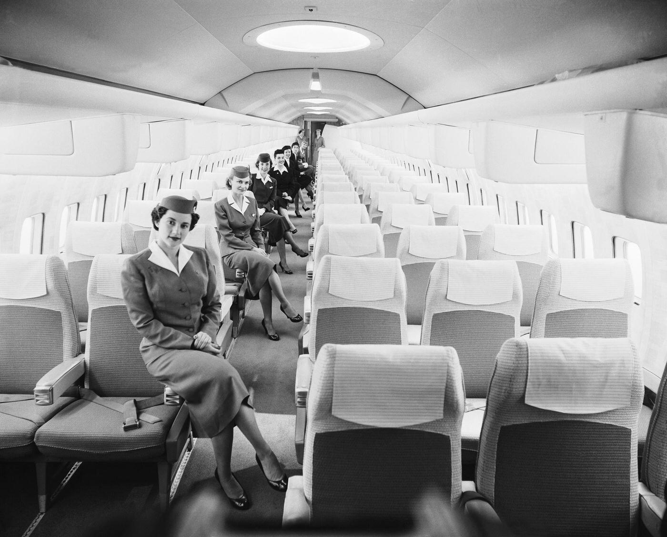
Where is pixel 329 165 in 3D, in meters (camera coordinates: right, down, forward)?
(-0.11, -2.69, 13.91)

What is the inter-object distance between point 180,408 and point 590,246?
4434 millimetres

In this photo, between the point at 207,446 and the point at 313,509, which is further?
the point at 207,446

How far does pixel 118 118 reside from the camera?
3.95 meters

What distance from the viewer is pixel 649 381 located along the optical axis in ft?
13.1

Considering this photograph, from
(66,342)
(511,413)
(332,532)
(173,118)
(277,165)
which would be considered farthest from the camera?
(277,165)

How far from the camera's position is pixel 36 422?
3004 millimetres

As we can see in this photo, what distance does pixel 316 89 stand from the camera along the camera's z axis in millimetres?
6797

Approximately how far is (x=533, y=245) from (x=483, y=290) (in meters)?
1.63

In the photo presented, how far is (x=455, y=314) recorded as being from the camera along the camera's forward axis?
132 inches

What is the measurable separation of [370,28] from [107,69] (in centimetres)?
176

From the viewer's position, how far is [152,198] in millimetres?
10258

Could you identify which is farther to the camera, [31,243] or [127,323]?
[31,243]

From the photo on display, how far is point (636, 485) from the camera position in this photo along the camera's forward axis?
79.9 inches

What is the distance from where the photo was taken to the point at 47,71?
8.27ft

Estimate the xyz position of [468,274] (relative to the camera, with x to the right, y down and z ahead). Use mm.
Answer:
(839, 39, 3332)

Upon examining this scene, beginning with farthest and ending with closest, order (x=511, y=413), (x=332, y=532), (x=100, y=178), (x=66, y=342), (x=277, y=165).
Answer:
(x=277, y=165) > (x=100, y=178) > (x=66, y=342) > (x=511, y=413) > (x=332, y=532)

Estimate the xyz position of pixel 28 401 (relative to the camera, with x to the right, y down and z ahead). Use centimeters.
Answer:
(-188, 82, 330)

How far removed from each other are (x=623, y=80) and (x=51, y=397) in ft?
10.3

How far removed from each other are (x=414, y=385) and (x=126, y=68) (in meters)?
2.84

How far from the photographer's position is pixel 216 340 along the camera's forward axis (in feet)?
11.4

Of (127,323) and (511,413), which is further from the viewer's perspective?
(127,323)

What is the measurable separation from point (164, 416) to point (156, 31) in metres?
2.19
